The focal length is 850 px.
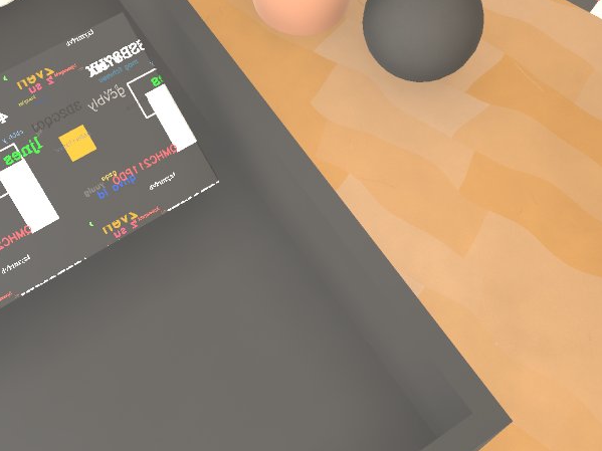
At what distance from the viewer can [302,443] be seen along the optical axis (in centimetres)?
40.4

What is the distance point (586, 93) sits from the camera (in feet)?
1.612

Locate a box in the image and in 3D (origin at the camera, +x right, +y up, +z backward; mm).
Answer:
[25, 183], at (-130, 20, -398)

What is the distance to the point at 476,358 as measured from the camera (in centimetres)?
42.6

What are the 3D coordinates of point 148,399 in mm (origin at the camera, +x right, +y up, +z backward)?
(-74, -84, -412)

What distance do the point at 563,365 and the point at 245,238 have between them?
0.173 meters

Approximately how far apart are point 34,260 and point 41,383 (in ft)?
0.205

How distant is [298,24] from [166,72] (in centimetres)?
8.3

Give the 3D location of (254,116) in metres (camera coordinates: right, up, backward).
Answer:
(-0.022, 0.051, -0.395)

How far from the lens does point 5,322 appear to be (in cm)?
42.7

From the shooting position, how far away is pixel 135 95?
41.2 cm

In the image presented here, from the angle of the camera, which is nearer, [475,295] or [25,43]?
[475,295]

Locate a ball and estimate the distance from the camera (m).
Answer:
[423,20], 0.438 m

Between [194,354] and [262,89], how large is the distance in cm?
16.1

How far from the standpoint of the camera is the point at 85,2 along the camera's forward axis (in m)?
0.511

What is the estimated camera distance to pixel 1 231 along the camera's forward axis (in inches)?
15.55

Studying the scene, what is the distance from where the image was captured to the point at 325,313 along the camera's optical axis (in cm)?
43.1
